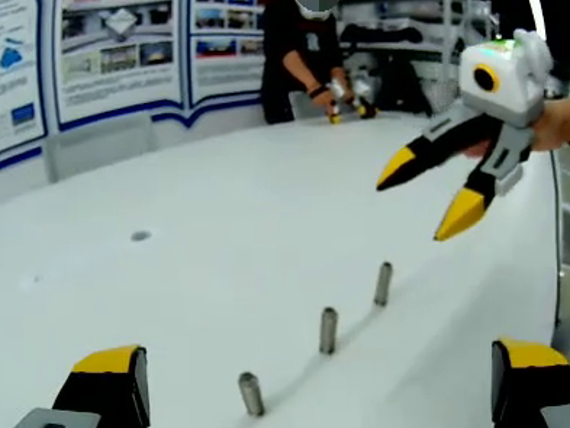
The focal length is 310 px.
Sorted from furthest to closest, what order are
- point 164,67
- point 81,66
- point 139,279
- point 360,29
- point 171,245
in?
point 360,29 > point 164,67 > point 81,66 > point 171,245 > point 139,279

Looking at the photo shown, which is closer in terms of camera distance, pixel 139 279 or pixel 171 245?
pixel 139 279

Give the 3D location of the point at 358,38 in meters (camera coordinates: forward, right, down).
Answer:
(2.266, 0.605, -1.502)

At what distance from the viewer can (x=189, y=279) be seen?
1.336 ft

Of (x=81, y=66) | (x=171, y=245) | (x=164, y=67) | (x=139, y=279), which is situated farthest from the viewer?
(x=164, y=67)

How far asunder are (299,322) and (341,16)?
343.2cm

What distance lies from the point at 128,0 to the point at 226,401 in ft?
7.708

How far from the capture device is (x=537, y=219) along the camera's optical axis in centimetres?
49.4

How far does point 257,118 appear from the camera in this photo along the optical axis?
8.822ft

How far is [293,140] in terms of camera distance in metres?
1.102

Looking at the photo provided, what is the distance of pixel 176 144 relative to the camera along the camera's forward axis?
2282mm

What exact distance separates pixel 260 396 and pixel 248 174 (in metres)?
0.611

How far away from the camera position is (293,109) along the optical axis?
1498mm

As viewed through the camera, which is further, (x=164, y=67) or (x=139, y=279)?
(x=164, y=67)

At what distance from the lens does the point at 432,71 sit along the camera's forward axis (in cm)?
218.5

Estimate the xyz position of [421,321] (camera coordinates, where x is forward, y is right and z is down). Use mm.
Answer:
(314, 154, 126)

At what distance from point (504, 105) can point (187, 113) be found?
2.363 m

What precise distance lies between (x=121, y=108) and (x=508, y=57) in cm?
224.8

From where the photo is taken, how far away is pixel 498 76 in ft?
0.609

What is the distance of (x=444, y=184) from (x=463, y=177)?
0.107 m

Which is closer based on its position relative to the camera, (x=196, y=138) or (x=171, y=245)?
(x=171, y=245)

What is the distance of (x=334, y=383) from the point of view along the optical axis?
256 mm

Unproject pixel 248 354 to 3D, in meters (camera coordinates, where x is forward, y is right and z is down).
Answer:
(0.293, -0.040, 0.145)
